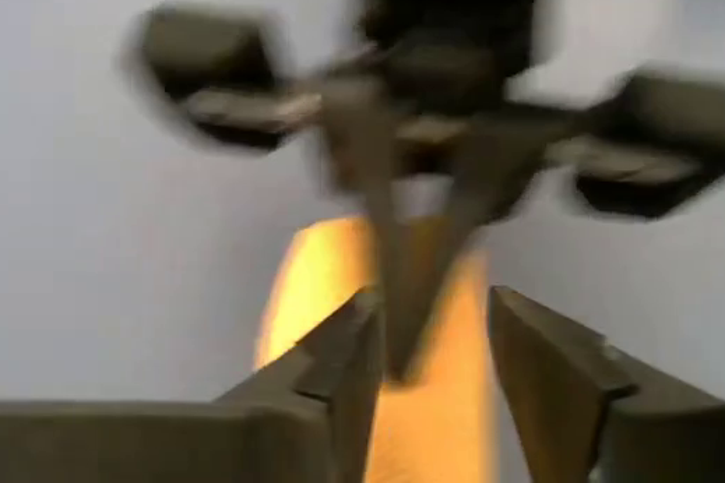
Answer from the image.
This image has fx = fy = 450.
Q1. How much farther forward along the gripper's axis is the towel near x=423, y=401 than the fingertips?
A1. 8 mm

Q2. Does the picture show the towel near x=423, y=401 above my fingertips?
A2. No

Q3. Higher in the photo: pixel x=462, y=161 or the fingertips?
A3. Pixel x=462, y=161

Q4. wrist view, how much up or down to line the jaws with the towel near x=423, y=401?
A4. Down by 32 mm

